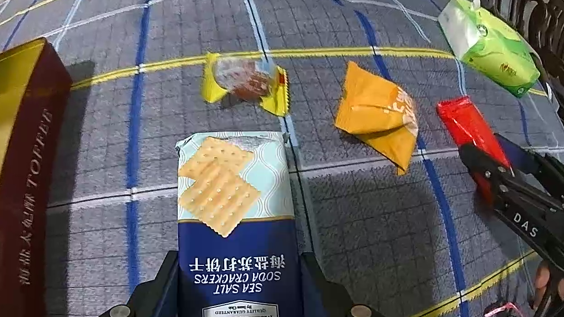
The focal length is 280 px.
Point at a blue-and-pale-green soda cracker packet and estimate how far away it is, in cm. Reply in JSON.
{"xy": [241, 303], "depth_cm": 10.3}
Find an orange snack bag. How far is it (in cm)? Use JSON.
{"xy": [375, 110], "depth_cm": 15.7}
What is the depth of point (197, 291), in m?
0.105
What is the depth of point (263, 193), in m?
0.121
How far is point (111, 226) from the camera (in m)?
0.155
